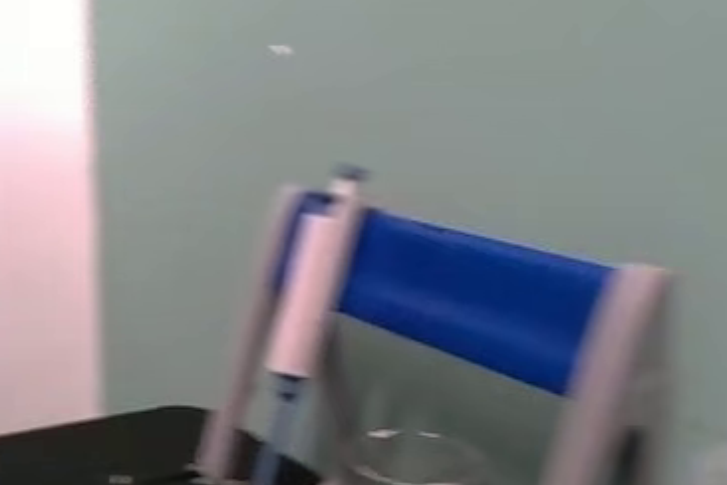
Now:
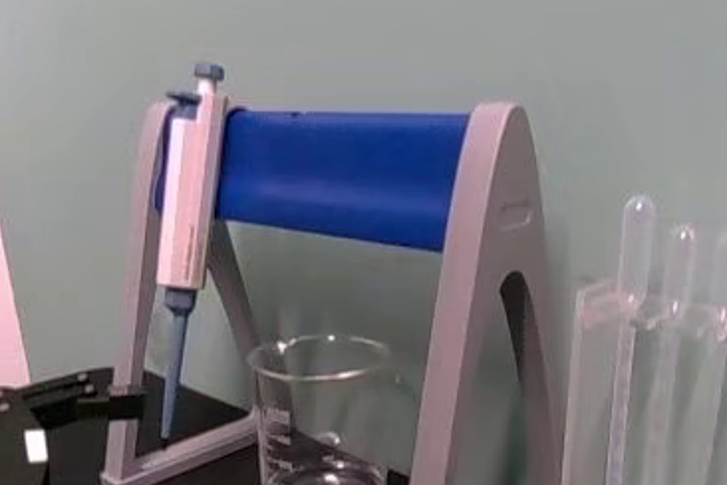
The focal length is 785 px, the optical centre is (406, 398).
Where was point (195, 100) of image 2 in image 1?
[334, 199]
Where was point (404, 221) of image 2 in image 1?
[529, 356]
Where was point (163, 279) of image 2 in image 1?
[277, 364]
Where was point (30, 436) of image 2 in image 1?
out of view
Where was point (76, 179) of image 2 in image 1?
[181, 224]
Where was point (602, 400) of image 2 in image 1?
out of view
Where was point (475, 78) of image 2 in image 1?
[610, 214]
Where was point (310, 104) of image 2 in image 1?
[434, 203]
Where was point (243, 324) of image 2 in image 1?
[334, 401]
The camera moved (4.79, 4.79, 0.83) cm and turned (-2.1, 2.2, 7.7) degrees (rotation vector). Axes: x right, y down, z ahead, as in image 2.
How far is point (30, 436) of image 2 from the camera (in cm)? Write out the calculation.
Same point in image 1: out of view, so can't triangulate
Depth ≈ 35.7 cm
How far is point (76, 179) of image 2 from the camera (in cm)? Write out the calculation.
Same point in image 1: (181, 224)
Lens distortion: small
Corrected for the turn = (181, 224) rotated by (2.1, -2.2, -7.7) degrees = (122, 226)
Shift in y = 226 - 179 = 47 px
Pixels from centre = 226 - 398 = -172 px
Depth = (focal length × move down - pixels from centre × move ahead) / shift = (785 × 4.79 - (-172) × 0.83) / 47 = (3760.15 - (-142.76)) / 47 = 3902.91 / 47 = 83.0 cm
